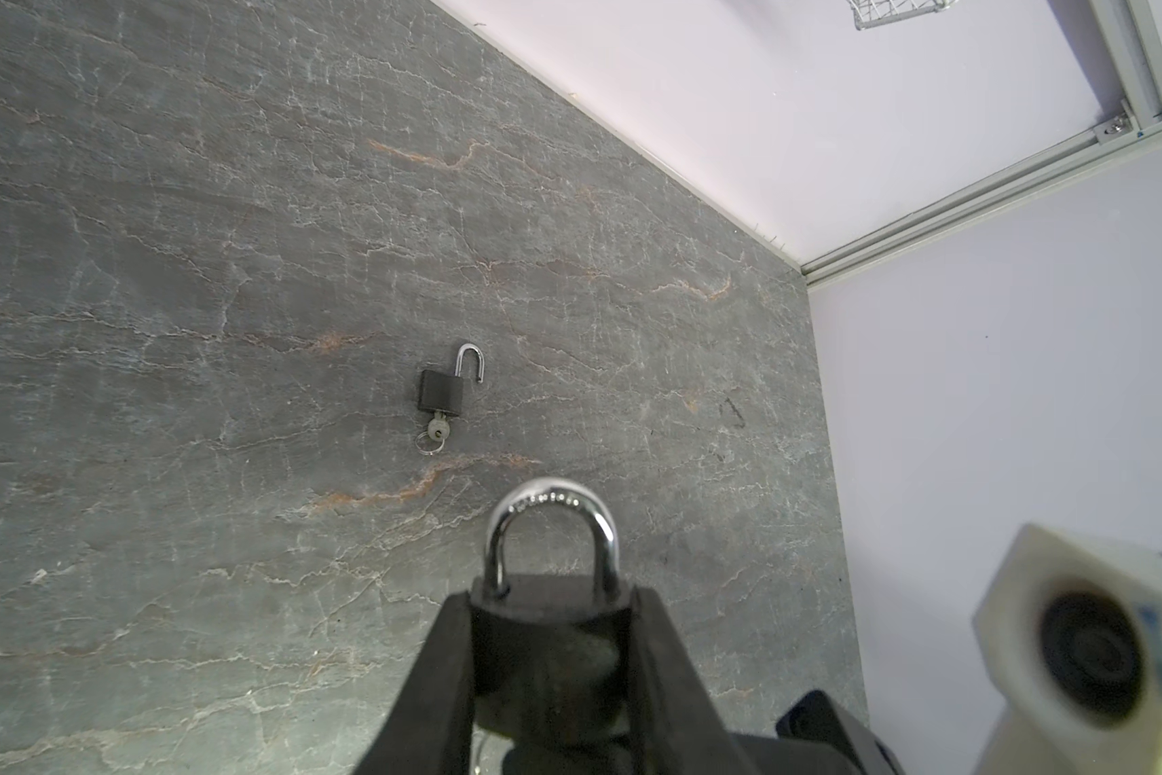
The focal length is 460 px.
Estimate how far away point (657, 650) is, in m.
0.076
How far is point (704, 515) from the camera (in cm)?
48.4
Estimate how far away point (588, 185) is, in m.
0.524
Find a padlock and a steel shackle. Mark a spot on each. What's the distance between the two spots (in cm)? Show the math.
Padlock: pixel (548, 620), depth ≈ 8.1 cm
Steel shackle: pixel (544, 490), depth ≈ 8.6 cm
Offset in the image plane ≈ 2.0 cm
Depth offset = 8.6 − 8.1 = 0.5 cm
Distance = √(offset in the image plane² + depth offset²) = √(2.0² + 0.5²) = 2.1 cm
